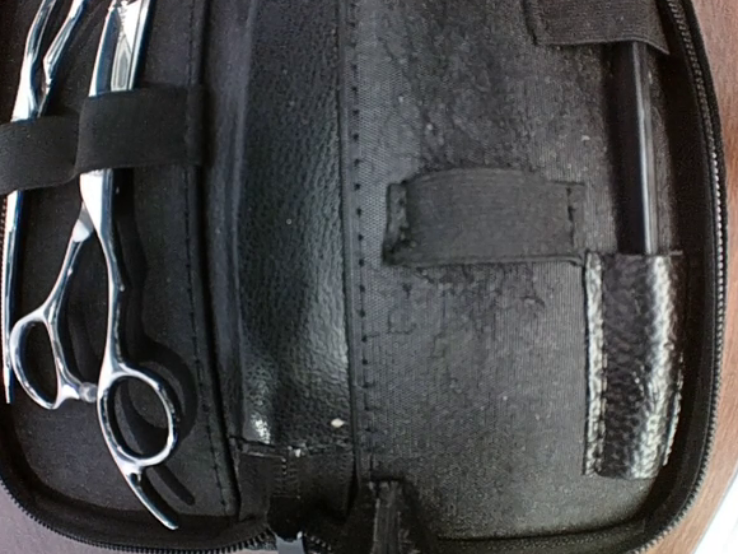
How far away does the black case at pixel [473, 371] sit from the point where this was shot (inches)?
~3.4 inches
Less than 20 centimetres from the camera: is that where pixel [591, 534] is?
Yes
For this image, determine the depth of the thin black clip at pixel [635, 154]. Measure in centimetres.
~7.9 centimetres
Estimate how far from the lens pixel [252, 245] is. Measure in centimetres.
~8.9 centimetres
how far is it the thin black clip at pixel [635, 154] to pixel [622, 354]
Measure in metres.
~0.044 metres
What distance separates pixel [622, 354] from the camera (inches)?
~3.2 inches
